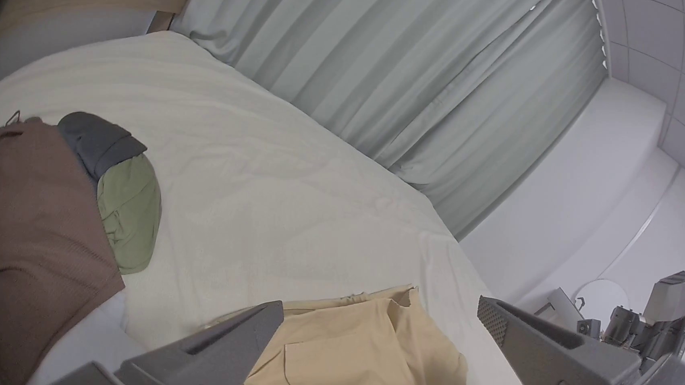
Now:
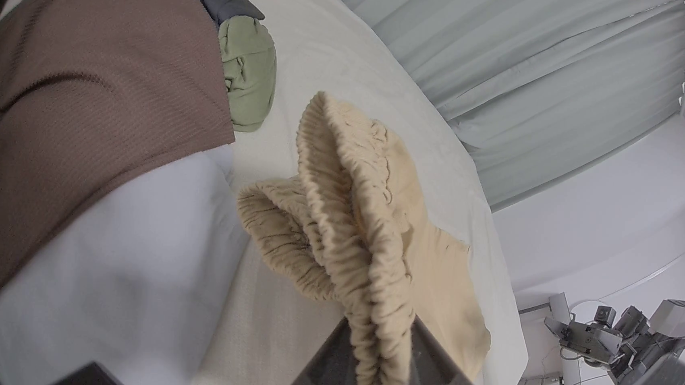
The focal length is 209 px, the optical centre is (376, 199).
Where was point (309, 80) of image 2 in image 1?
[199, 194]
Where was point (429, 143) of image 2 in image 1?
[359, 204]
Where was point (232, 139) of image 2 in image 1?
[122, 287]
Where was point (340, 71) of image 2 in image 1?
[238, 170]
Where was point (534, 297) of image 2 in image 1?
[534, 302]
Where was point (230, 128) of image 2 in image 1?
[118, 278]
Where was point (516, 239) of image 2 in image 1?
[495, 254]
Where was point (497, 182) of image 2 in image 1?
[455, 210]
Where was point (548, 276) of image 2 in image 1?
[538, 278]
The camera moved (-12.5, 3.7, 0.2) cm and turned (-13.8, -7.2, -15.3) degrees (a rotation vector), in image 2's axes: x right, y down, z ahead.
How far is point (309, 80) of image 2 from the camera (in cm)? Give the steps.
Match in image 1: (199, 194)
Lens distortion: too large to triangulate
Depth by eye ≈ 28.2 cm
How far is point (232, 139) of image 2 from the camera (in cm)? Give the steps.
Match in image 1: (122, 287)
Lens distortion: too large to triangulate
Depth by eye ≈ 14.8 cm
